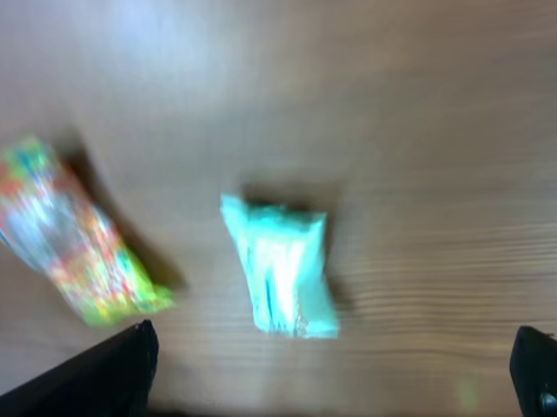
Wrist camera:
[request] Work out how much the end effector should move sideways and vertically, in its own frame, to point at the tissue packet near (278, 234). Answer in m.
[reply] Left by 0.045 m, down by 0.078 m
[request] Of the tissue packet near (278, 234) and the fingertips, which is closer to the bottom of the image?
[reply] The fingertips
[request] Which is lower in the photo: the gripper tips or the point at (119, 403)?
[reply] The point at (119, 403)
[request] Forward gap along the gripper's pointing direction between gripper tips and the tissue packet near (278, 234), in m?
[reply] 0.194 m
